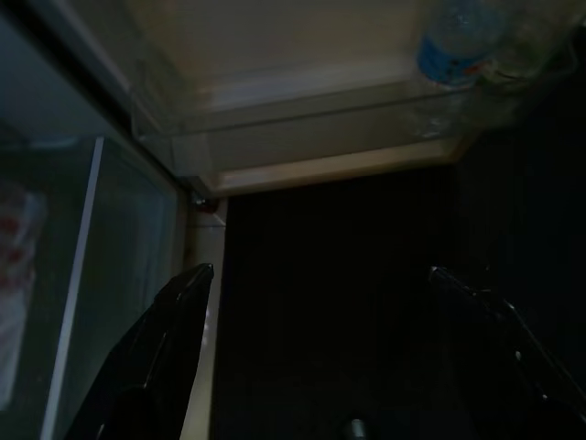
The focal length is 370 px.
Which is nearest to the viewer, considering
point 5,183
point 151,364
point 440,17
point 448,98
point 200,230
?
point 151,364

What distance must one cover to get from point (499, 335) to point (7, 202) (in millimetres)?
520

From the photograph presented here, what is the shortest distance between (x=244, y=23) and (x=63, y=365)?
41.9cm

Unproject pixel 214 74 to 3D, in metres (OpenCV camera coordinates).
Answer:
(-0.098, -0.170, 0.443)

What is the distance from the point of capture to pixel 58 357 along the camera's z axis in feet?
1.37

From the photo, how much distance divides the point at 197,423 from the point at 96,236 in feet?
1.32

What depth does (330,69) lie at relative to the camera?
0.45m

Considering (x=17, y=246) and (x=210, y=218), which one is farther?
(x=210, y=218)

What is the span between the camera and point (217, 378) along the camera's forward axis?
68.8 centimetres

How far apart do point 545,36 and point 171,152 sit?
0.39 m

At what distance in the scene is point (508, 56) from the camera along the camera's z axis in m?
0.35

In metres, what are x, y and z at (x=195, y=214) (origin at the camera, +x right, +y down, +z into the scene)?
(-0.214, -0.007, 0.790)

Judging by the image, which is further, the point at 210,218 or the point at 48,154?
the point at 210,218

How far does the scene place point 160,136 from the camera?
0.39 m

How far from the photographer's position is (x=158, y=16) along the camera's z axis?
372 millimetres

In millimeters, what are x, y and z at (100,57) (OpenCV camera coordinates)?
(-186, -152, 352)

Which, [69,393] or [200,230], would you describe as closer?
[69,393]

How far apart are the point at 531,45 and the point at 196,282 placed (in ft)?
1.31

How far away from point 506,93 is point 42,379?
578mm

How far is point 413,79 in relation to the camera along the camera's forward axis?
1.199ft

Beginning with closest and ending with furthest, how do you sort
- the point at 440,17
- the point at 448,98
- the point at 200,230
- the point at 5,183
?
the point at 440,17
the point at 448,98
the point at 5,183
the point at 200,230

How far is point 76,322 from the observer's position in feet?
1.43

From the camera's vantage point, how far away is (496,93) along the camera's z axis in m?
0.37
